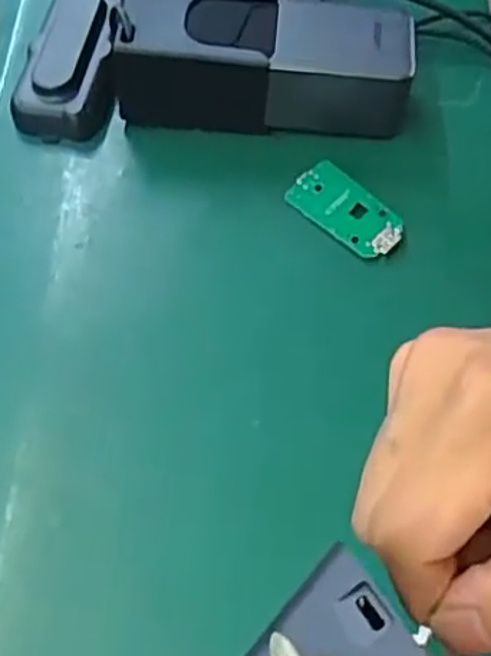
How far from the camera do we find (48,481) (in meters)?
0.364

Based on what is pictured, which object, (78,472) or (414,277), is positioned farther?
(414,277)

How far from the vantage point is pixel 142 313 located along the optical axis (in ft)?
1.332

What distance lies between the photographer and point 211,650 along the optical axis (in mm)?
345

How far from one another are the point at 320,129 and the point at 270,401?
16.4 cm

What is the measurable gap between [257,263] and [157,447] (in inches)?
4.31

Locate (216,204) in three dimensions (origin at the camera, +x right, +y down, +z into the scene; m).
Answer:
(-0.016, -0.067, 0.442)

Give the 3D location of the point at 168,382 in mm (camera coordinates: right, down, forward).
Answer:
(-36, 25, 390)

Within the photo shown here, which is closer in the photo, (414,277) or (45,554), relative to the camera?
(45,554)

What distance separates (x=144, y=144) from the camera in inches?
18.13

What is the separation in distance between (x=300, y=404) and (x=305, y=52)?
179mm

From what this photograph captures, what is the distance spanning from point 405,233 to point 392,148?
0.203 feet

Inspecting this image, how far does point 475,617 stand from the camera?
0.201 m

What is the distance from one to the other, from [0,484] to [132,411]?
0.065 meters

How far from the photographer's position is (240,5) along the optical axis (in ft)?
1.454

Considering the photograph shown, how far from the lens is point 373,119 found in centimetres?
45.0

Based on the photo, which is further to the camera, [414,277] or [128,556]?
[414,277]

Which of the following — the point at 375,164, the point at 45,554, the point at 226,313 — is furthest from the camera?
the point at 375,164

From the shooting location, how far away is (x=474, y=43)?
1.632ft

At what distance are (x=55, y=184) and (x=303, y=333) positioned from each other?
0.532ft

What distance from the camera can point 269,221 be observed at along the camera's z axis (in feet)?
1.430

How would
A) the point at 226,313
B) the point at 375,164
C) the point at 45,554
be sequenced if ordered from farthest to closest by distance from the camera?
the point at 375,164 > the point at 226,313 > the point at 45,554

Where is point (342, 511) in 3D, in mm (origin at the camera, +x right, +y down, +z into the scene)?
(42, 79, 366)
